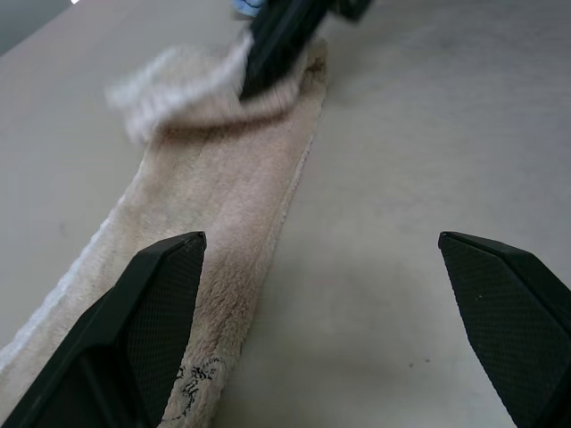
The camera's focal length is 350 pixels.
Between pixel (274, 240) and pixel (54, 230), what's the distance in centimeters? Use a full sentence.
The distance separating pixel (274, 240) and pixel (54, 230) is roughly 15.0cm.
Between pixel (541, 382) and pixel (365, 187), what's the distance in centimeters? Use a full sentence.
The distance separating pixel (541, 382) and pixel (365, 187) is roughly 14.4cm.
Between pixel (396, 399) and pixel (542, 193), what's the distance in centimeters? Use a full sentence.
The distance separating pixel (396, 399) and pixel (542, 193) is roughly 12.8cm.
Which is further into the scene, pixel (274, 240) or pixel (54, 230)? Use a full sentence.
In this photo, of pixel (274, 240) and pixel (54, 230), the more distant one is pixel (54, 230).
